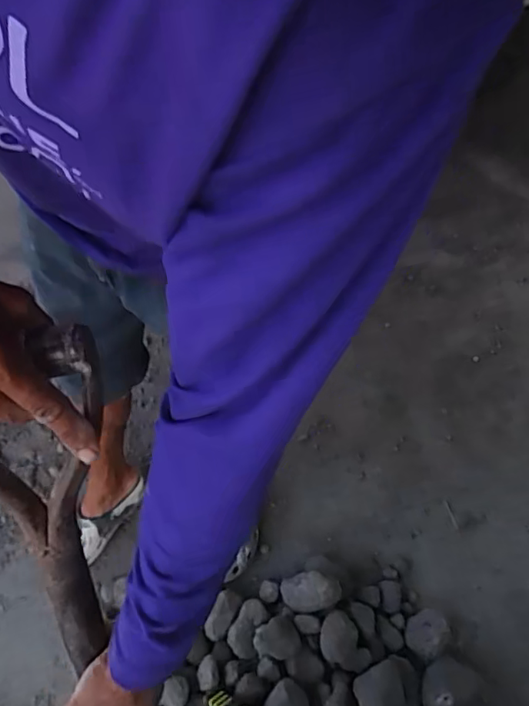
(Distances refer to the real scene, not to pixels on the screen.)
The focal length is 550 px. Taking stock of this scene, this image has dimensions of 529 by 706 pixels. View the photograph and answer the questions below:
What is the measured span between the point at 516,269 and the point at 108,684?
4.769 ft

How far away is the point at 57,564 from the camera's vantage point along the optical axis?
15.80 inches

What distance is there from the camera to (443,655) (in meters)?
0.99

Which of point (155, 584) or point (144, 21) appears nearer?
point (144, 21)

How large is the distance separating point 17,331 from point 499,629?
103.9 cm

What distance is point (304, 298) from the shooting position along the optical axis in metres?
0.21

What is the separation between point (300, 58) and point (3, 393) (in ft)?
0.88

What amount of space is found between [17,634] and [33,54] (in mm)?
1193

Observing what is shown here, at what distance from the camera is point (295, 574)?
3.467 ft

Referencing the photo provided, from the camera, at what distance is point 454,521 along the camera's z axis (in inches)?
44.36

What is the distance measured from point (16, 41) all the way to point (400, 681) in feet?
3.49

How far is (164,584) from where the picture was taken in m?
0.38

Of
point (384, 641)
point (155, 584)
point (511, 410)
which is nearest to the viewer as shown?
point (155, 584)

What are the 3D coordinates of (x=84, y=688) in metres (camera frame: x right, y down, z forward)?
(-0.138, 0.259, 0.421)

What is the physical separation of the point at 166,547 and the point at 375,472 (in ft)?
2.93

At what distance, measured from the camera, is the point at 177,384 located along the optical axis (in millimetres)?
321

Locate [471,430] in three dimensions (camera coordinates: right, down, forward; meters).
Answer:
(0.477, 0.178, 1.258)

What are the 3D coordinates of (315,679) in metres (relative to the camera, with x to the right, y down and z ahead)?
(0.091, 0.579, 0.969)

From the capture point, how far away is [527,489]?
117.9 cm

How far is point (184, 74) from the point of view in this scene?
0.487 feet

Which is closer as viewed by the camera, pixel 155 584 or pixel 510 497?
pixel 155 584

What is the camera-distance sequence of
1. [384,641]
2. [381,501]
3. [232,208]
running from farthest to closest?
1. [381,501]
2. [384,641]
3. [232,208]

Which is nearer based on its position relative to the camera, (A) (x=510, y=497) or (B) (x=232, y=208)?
(B) (x=232, y=208)
